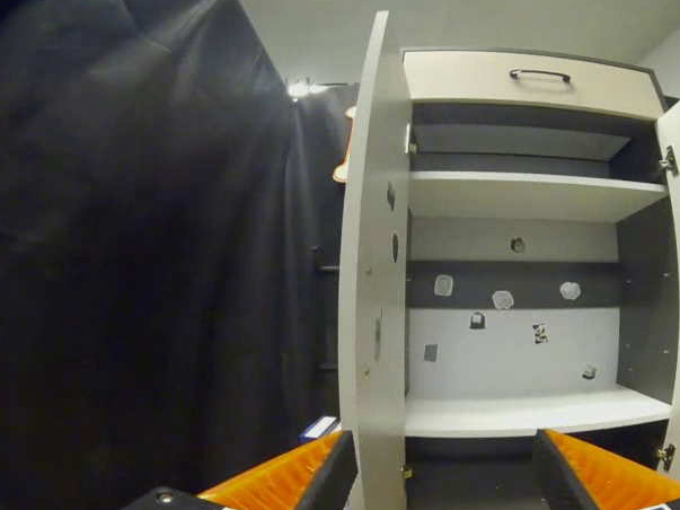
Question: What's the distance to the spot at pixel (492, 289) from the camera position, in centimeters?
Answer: 78.4 cm from the camera.

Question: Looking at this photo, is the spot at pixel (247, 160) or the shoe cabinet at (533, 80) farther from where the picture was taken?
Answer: I think the spot at pixel (247, 160).

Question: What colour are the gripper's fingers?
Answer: The gripper's fingers are orange and black.

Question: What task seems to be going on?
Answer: The gripper is facing an open cabinet, perhaps to open or close its doors, but the exact task isn't clear.

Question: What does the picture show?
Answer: A tall cabinet stands with its doors open beside a black curtain-like sheet, with stickers on its back panel and orange gripper fingers at the bottom of the view.

